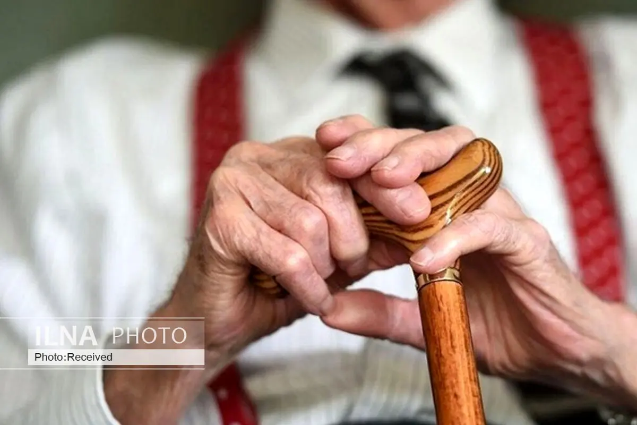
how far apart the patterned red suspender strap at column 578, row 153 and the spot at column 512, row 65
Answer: It's about 0.104 metres.
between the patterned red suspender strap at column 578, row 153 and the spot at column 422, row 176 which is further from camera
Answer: I'd go with the patterned red suspender strap at column 578, row 153.
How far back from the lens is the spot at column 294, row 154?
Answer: Approximately 0.745 metres.
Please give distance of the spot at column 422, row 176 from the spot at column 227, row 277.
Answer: It comes to 0.119 metres.
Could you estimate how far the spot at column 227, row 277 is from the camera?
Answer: Somewhere near 0.726 metres.
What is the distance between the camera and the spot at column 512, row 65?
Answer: Somewhere near 1.031 metres.
